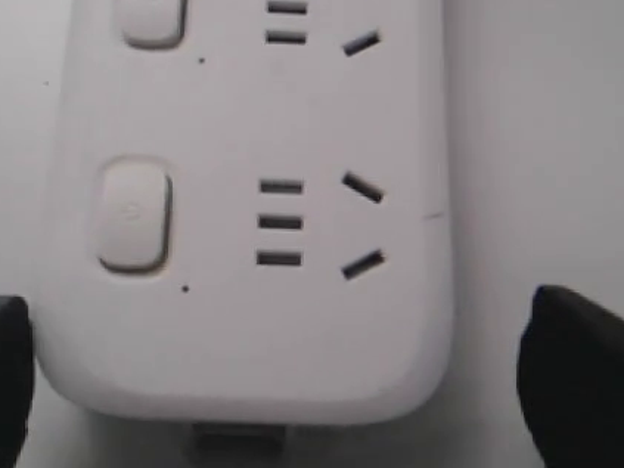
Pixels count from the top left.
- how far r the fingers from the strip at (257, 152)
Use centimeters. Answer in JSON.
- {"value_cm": 3.8}
